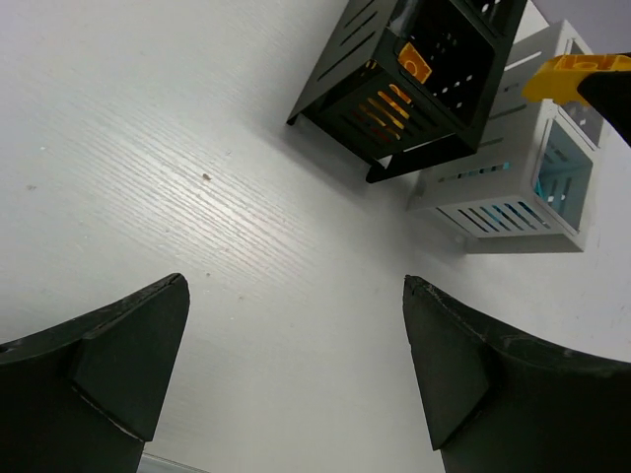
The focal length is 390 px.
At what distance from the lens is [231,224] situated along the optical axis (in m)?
0.33

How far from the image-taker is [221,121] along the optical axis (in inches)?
12.87

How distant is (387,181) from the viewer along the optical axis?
410 millimetres

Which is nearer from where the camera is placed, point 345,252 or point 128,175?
point 128,175

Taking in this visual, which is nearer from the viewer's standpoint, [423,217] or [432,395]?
[432,395]

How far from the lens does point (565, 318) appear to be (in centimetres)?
55.6

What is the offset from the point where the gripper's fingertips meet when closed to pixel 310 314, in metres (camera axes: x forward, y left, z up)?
(0.208, -0.007, -0.052)

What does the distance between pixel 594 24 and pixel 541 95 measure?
1.456ft

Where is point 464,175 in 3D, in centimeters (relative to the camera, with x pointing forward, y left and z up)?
(36.9, -15.0, 6.2)

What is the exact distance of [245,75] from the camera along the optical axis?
33.9 centimetres

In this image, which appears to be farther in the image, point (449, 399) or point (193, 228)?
point (193, 228)

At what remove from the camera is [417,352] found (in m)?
0.13

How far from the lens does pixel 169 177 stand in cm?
30.4

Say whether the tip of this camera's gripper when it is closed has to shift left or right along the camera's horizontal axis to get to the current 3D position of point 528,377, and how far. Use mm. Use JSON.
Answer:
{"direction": "right", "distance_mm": 42}

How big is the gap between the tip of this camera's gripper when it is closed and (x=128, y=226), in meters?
0.19

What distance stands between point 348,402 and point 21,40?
0.39m

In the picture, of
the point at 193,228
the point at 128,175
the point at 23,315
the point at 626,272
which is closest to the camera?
the point at 23,315

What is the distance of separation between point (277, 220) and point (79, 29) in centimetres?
20.7

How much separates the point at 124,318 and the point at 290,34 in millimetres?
341

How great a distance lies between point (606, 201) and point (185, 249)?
67.7cm

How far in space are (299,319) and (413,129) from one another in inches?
7.49

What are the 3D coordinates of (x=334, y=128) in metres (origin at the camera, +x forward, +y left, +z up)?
(0.362, -0.025, 0.104)

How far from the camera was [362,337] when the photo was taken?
38.4cm

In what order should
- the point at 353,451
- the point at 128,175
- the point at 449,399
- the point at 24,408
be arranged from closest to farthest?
the point at 24,408 < the point at 449,399 < the point at 128,175 < the point at 353,451

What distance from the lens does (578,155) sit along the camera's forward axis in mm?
362

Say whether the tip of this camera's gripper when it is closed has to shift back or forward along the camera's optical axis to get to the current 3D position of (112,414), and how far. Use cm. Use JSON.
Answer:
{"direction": "back", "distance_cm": 5.6}

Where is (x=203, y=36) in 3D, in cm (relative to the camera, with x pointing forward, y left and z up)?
(32.3, 8.8, 17.1)
